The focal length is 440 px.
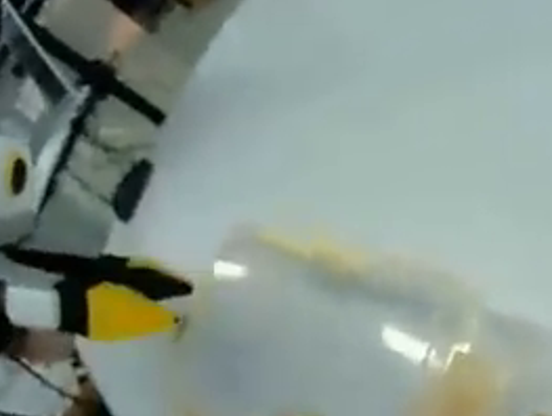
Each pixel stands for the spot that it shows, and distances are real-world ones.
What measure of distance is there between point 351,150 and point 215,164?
0.717ft

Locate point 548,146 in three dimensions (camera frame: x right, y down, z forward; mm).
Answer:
(148, -36, 208)

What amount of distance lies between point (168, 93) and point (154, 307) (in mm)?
3523

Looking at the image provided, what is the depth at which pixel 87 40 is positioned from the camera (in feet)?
16.638

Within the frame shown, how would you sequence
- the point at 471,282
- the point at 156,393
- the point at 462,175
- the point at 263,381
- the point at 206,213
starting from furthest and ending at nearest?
the point at 206,213, the point at 156,393, the point at 263,381, the point at 462,175, the point at 471,282

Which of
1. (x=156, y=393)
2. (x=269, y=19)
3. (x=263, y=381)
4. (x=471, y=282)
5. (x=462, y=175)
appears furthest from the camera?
(x=269, y=19)

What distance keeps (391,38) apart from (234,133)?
21.9cm

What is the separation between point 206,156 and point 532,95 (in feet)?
1.302

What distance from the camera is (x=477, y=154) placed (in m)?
0.244

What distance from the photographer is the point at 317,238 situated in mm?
319

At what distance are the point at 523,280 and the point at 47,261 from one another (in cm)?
29.6

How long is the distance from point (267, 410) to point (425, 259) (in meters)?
0.152

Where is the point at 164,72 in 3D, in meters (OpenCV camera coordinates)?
(-1.126, -1.245, 4.022)

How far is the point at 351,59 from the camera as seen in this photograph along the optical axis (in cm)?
40.2

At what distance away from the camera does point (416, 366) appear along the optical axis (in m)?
0.216

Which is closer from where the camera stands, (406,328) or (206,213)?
(406,328)

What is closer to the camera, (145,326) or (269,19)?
(145,326)

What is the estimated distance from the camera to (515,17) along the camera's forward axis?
270 mm

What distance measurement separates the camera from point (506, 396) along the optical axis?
0.565 ft

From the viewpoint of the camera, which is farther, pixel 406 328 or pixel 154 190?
pixel 154 190

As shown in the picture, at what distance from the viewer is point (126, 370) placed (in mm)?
479

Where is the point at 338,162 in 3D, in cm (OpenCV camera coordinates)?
(4.9, -3.5, 34.1)

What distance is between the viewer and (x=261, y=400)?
0.293 metres
